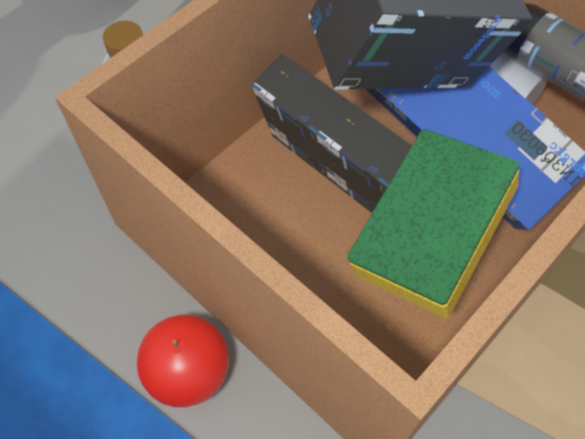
Depth of the sponge at pixel column 435, row 221 from the viewer in mm? A rough figure will do.
About 434 mm.
For this image, determine the depth of the spot at pixel column 463, row 216. [mm] A rough figure will do.
The depth is 430 mm.
Measure the spot at pixel column 504, row 178 to the box at pixel column 414, row 40, straight line. [mm] A rough figure will do.
Straight line: 107 mm.
From the camera's point of view, is the box at pixel column 414, row 40 more than 280 mm away? True or false?
true
Along the viewing direction, how far away is the spot at pixel column 245, row 56 in mm? A rough figure will do.
Depth: 548 mm.
I want to know how far the spot at pixel column 504, row 178 is from the camera. [mm] A rough figure will do.
Looks like 435 mm.
Figure out the depth difference between the spot at pixel column 345, row 204 and the closer spot at pixel column 352, row 20
[mm] A rough figure will do.
Approximately 164 mm.
Give me the depth of the spot at pixel column 385, row 11. [mm] A rough figure will do.
Maybe 394 mm.
